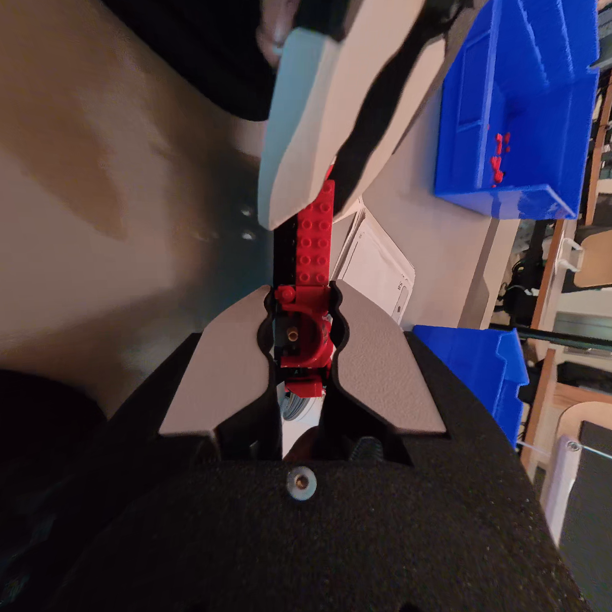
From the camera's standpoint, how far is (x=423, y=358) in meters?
0.083

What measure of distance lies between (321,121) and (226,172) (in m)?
0.092

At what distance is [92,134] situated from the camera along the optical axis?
10.7cm

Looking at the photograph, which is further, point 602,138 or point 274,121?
point 602,138

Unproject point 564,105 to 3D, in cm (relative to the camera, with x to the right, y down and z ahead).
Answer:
(40.1, -31.1, 39.8)

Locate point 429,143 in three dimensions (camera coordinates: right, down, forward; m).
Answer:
(0.140, -0.184, 0.291)

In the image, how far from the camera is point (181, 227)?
13.5 cm

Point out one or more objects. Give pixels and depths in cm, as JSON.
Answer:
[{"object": "model", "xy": [314, 238], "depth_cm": 11.8}]

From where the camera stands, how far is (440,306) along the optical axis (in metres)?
0.383

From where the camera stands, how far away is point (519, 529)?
0.154ft

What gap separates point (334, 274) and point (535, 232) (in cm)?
204.7

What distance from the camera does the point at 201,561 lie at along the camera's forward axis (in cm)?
4.1

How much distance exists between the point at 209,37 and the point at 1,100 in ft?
0.278

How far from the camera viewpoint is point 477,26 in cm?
24.6

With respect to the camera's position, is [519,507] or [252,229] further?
[252,229]

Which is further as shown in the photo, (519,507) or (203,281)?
(203,281)

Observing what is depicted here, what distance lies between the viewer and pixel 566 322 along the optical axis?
4237mm

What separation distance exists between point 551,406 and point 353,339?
2611mm
